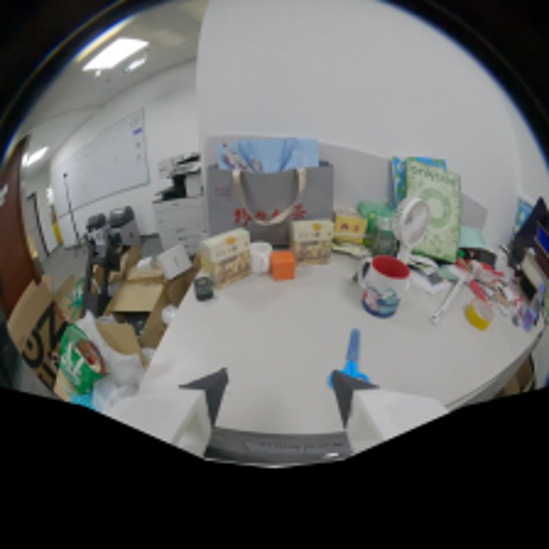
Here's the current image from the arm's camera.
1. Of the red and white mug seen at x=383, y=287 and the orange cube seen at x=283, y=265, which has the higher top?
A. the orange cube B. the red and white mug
B.
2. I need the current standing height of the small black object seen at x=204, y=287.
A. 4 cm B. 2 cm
B.
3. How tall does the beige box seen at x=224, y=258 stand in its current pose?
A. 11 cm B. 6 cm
A.
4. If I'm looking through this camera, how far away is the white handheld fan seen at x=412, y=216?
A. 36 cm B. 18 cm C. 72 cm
A.
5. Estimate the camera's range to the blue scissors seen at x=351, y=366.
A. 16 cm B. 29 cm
B.
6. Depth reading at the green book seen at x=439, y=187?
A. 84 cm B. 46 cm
B.
